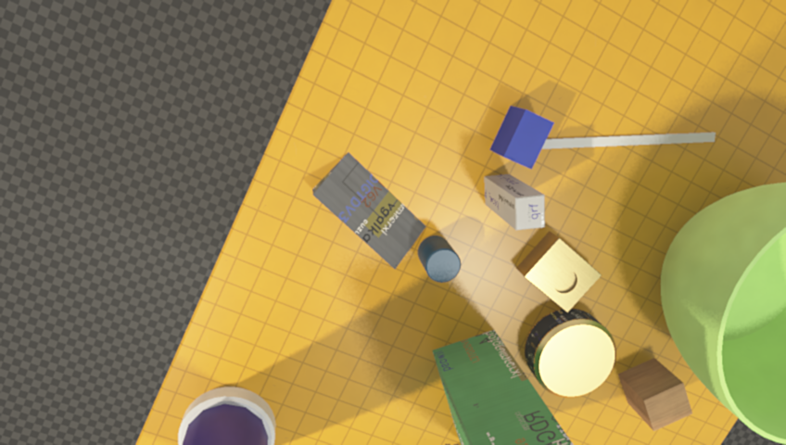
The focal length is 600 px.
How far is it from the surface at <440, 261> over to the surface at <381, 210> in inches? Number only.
2.8
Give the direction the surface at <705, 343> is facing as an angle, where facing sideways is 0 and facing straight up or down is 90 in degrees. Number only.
1
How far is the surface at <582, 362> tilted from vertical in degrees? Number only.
90
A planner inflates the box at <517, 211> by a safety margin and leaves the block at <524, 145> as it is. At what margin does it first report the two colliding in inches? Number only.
0.5
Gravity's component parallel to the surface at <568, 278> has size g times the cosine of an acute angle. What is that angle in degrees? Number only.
90
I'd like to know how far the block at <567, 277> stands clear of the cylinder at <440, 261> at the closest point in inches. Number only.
2.7
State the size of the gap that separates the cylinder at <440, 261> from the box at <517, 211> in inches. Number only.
1.9
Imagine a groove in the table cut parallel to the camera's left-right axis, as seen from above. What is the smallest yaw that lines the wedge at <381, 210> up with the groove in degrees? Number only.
45
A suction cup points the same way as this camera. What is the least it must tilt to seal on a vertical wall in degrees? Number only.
73
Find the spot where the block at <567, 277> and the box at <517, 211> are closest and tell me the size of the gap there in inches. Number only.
2.0
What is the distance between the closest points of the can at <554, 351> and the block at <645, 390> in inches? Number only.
1.3
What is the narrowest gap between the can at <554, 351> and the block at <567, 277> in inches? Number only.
0.2
